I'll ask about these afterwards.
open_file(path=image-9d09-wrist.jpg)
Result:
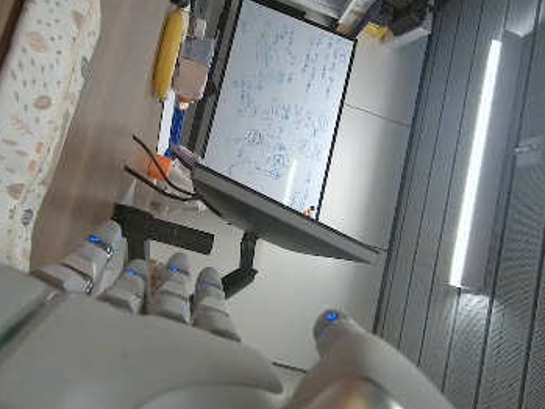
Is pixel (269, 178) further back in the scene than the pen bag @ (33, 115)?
Yes
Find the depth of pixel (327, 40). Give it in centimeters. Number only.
234
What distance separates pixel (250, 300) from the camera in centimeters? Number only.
229
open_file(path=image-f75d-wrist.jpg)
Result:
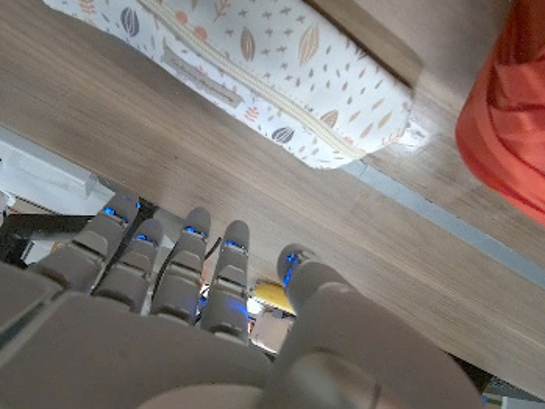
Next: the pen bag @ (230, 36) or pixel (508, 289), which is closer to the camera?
pen bag @ (230, 36)
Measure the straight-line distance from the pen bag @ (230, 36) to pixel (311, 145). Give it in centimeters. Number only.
8
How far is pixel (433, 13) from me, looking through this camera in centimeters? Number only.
16
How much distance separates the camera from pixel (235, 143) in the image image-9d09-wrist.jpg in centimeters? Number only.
209
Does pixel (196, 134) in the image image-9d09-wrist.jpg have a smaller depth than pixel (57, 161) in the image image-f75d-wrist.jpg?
No
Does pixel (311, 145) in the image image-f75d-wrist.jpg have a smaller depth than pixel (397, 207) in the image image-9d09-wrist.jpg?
Yes
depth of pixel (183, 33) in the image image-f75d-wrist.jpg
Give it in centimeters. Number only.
18
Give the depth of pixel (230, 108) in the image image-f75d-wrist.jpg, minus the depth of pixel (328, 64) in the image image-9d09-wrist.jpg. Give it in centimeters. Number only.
-210
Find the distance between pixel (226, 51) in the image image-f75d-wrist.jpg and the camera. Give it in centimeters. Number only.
18
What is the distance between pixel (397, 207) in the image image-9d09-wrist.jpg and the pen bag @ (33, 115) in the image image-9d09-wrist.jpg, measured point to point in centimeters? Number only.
266
